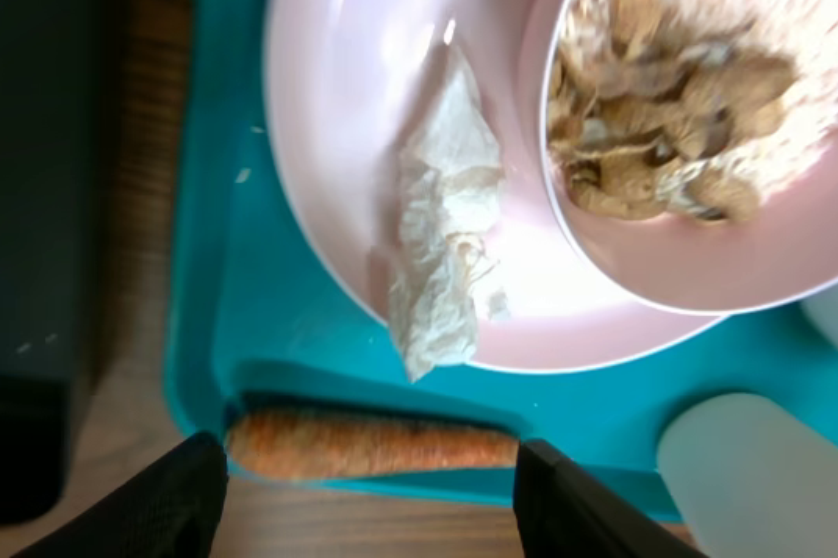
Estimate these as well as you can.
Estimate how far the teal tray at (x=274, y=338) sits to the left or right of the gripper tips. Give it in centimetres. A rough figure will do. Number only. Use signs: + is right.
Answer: -4
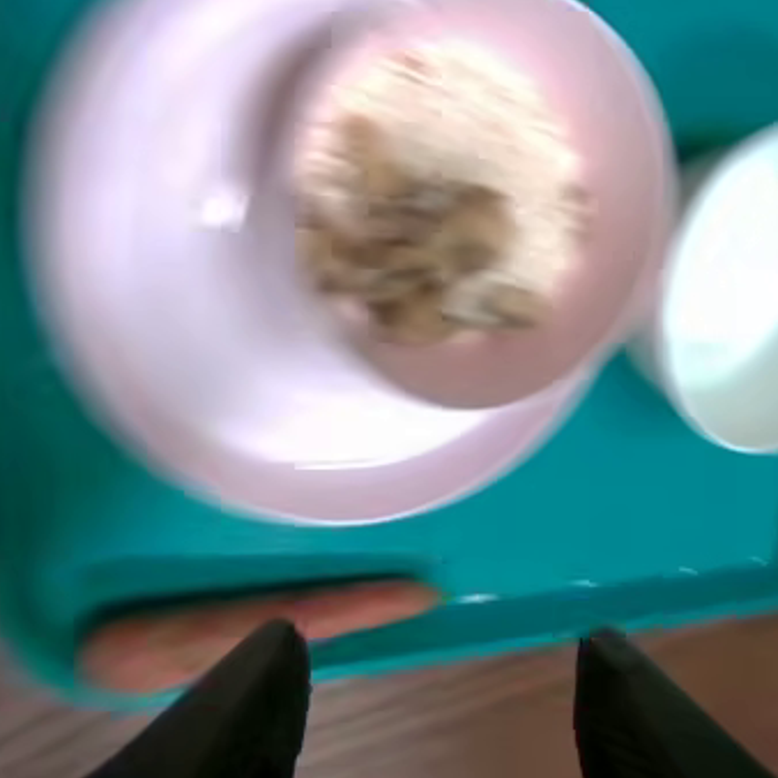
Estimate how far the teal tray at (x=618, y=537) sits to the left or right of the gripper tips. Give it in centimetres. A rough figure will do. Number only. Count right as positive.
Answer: 8
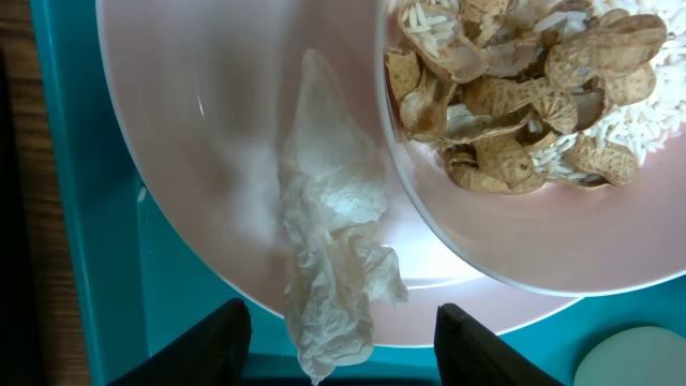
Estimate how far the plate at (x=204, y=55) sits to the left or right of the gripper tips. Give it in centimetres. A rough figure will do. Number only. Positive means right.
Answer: -4
